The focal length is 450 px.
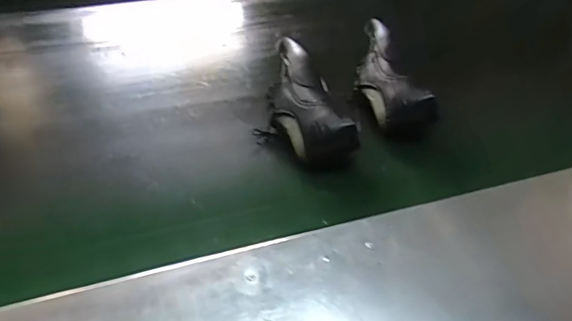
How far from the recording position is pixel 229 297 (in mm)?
519

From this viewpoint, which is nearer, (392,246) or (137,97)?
(392,246)

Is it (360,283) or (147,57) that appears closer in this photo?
(360,283)

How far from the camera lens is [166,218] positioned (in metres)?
0.637

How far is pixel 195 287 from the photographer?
52.4 centimetres

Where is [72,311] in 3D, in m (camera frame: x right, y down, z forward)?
(-0.235, 0.166, 0.499)

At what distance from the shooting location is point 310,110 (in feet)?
2.306

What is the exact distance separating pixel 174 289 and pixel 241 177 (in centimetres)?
21.6

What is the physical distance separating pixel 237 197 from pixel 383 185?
226 mm

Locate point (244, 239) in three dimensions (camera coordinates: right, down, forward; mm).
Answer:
(-57, 110, 629)

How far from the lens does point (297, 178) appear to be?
69.0cm

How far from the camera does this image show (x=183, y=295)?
0.516 m

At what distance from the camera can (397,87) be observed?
765 millimetres

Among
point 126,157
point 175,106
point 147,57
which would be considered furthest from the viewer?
point 147,57

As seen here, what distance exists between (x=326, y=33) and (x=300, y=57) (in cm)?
107.5

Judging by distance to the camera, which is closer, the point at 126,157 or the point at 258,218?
the point at 258,218

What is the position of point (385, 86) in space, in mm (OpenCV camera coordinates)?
(172, -127, 778)

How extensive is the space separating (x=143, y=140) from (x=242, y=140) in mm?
161

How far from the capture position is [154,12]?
2133 mm

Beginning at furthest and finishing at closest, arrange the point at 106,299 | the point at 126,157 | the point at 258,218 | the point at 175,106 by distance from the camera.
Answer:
the point at 175,106 → the point at 126,157 → the point at 258,218 → the point at 106,299

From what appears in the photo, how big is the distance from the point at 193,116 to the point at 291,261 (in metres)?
0.334

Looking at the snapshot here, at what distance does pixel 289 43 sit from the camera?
83.5 cm

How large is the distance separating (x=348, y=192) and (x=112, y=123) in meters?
0.410
